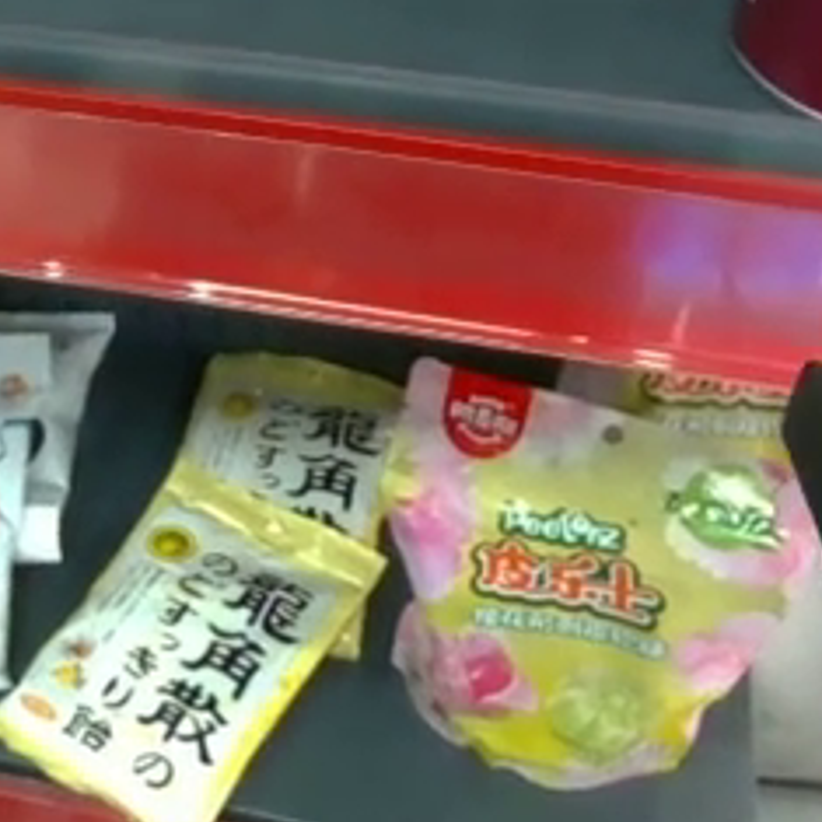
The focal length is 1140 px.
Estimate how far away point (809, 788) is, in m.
1.040
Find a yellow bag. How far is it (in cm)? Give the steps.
Pixel: (155, 694)
Edge pixels: (83, 793), (272, 507)
Size in pixels = sqrt((272 - 83)^2 + (793 - 507)^2) = 343 px
Actual size: about 18.5 cm
Distance from the camera = focal length * actual size / size in pixels = 1140 * 18.5 / 343 = 61.5 cm
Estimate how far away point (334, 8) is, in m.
0.243
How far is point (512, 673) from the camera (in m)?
0.527
